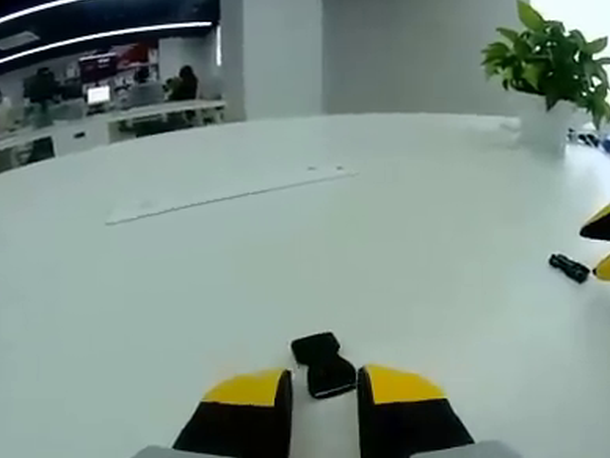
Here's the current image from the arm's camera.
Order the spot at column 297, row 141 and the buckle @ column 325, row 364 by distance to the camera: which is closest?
The buckle @ column 325, row 364 is closest.
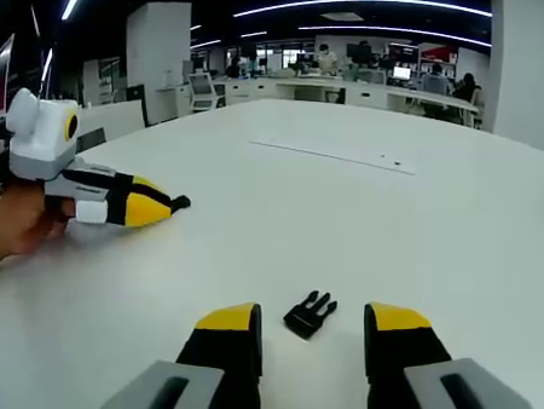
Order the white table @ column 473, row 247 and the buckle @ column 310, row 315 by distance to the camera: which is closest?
The buckle is closest.
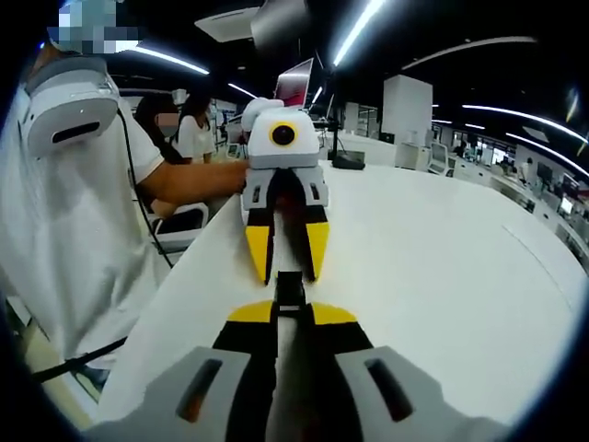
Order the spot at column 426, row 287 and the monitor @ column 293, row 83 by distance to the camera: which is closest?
The spot at column 426, row 287 is closest.
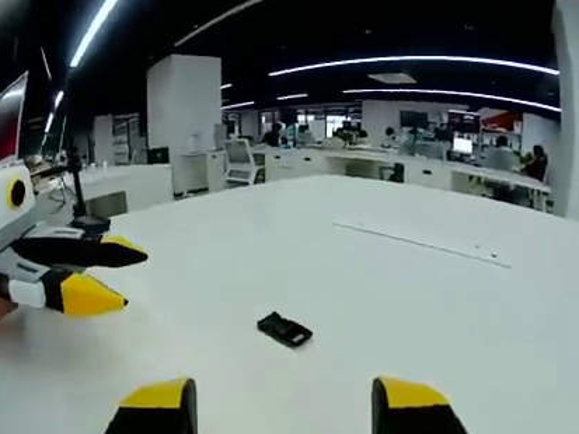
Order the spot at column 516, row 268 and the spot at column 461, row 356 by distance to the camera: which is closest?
The spot at column 461, row 356 is closest.
